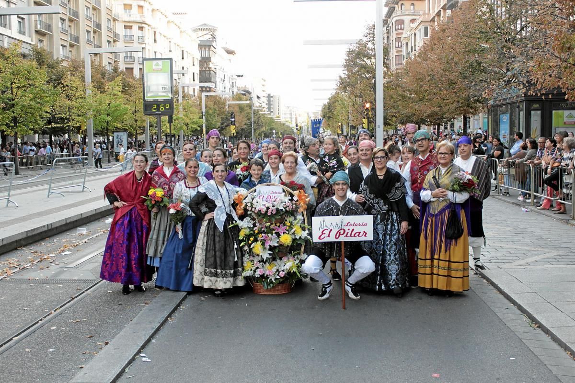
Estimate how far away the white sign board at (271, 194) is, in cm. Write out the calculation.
Endpoints: (254, 193), (285, 193)
Physical span ≈ 36.7 cm
Span in pixels = 285 − 254 = 31 px
Focal length ≈ 570 px
Depth = focal length × physical span / span in pixels = 570 × 36.7 / 31 = 674.8 cm
